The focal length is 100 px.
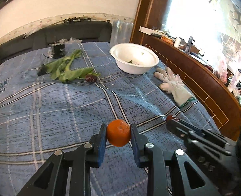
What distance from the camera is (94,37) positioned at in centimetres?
99.4

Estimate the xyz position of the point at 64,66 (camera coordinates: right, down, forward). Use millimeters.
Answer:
(-163, -93, 248)

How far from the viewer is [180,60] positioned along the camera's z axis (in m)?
0.535

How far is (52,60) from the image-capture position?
28.3 cm

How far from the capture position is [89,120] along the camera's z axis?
156 mm

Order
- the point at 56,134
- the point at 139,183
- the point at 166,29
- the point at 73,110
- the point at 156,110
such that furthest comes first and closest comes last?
the point at 166,29 → the point at 156,110 → the point at 73,110 → the point at 56,134 → the point at 139,183

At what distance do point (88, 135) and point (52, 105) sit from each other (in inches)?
3.62

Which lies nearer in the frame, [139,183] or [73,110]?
[139,183]

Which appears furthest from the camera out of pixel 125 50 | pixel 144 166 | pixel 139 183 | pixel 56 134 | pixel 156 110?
pixel 125 50

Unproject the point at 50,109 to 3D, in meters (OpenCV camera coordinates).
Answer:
(-0.128, 0.020, 0.150)

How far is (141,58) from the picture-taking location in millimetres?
327

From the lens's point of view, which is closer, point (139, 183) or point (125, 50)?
point (139, 183)

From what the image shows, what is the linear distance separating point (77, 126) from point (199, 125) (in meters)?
0.277

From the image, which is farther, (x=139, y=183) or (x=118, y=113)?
(x=118, y=113)

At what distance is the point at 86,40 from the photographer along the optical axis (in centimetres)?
96.8

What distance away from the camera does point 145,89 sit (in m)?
0.247

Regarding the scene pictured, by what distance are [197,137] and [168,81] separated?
0.642 feet

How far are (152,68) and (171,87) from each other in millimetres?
134

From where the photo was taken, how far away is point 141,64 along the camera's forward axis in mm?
325

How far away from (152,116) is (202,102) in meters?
0.499

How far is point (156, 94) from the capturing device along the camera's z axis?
231mm

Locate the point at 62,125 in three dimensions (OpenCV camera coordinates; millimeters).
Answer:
(-93, 43, 137)

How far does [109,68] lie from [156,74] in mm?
147
